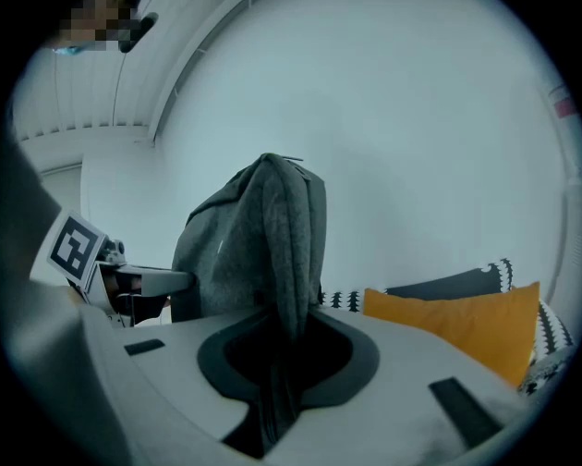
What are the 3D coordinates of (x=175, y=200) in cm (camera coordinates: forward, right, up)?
(120.7, -123.2, 34.9)

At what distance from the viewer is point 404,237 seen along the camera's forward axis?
364 millimetres

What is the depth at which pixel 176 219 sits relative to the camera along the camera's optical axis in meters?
1.284

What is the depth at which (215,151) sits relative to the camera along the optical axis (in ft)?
2.303

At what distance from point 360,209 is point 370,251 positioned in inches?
5.79

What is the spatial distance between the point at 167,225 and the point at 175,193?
499 millimetres

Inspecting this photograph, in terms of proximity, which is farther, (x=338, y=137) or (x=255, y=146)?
(x=255, y=146)

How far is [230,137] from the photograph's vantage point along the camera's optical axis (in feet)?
2.034

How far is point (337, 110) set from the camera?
1.184 feet

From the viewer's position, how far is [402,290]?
37.7 cm

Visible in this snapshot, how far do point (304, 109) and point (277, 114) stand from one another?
12.1 centimetres

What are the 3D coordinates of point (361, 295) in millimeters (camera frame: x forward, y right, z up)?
(455, 259, -229)

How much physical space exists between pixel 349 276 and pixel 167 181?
199.0 centimetres

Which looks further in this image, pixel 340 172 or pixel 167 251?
pixel 167 251

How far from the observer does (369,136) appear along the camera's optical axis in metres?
0.342

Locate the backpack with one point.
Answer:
(256, 246)

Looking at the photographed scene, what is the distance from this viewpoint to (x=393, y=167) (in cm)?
33.5

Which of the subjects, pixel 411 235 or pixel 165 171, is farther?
pixel 165 171
